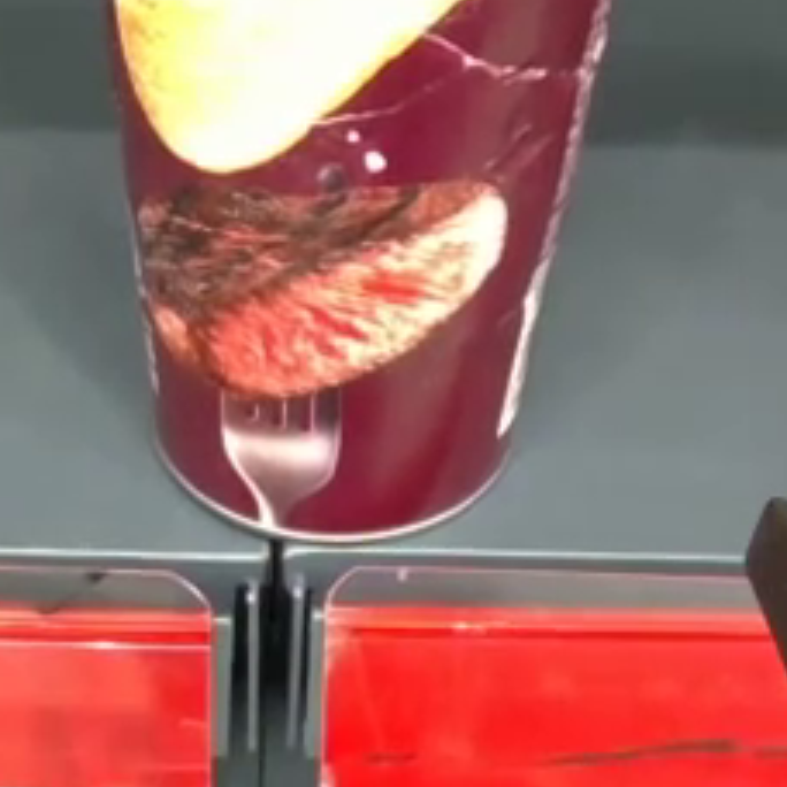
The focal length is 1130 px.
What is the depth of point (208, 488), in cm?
19.5
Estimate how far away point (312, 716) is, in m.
0.195
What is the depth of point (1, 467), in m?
0.206
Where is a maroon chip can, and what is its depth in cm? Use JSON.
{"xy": [357, 77], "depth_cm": 13.3}
